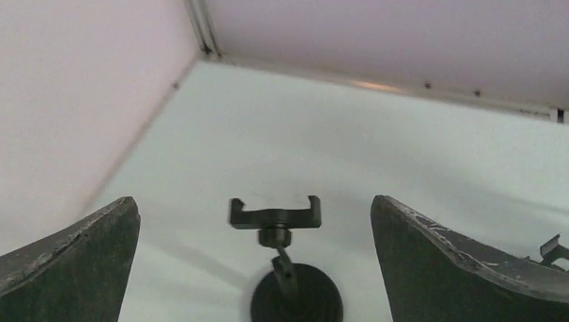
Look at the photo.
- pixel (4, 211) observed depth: 20 in
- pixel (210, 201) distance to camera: 24 in
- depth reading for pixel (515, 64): 26 in
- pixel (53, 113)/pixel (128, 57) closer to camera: Pixel (53, 113)
